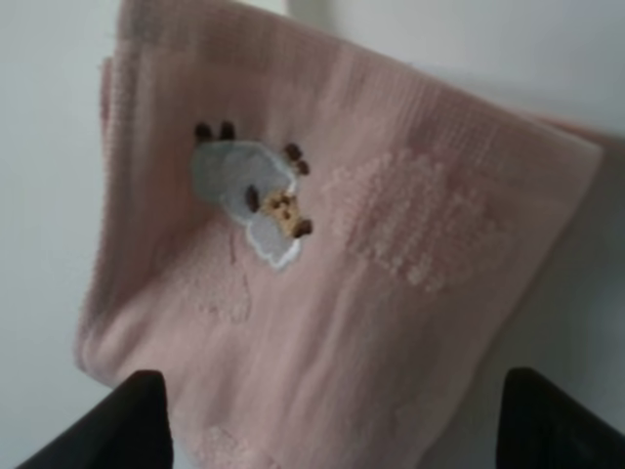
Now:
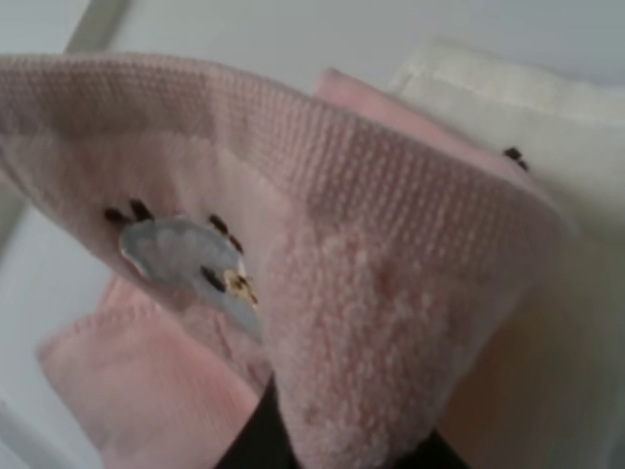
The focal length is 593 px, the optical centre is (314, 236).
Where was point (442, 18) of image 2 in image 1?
out of view
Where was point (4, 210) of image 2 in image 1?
out of view
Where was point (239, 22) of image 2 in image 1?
out of view
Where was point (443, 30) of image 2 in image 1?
out of view
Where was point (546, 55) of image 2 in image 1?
out of view
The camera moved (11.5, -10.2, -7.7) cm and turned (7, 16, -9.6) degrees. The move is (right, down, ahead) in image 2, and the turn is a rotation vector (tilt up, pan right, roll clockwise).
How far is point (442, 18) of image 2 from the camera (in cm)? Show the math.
In image 1: out of view, so can't triangulate
Depth by eye ~ 22.4 cm
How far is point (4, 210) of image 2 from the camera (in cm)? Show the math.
In image 1: out of view, so can't triangulate
Depth by eye ~ 27.9 cm
